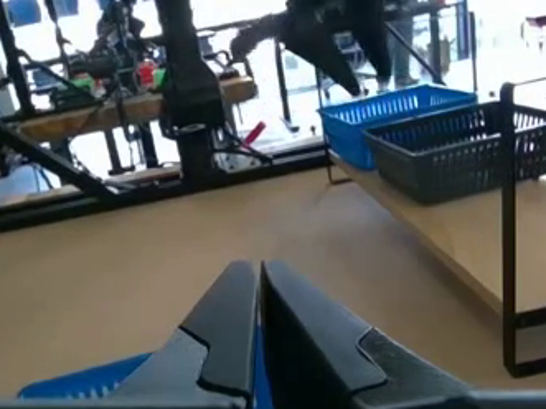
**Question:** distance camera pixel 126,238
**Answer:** 60.8 centimeters

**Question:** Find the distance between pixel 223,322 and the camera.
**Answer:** 7.6 centimeters

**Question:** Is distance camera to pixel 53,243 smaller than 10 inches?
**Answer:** no

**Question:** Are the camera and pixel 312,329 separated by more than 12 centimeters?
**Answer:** no

